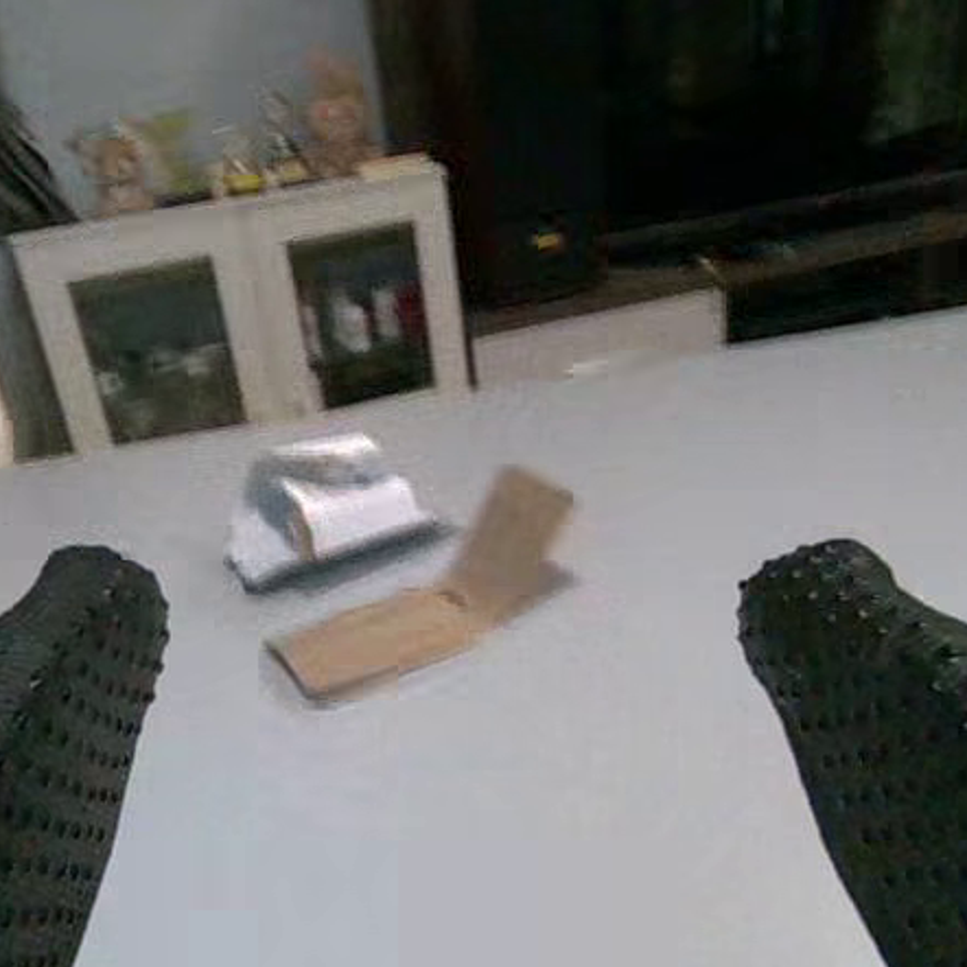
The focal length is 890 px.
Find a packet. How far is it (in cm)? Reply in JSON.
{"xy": [320, 506], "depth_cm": 42.5}
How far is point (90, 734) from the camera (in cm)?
8.0
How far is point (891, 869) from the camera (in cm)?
7.8
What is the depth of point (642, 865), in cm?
25.1
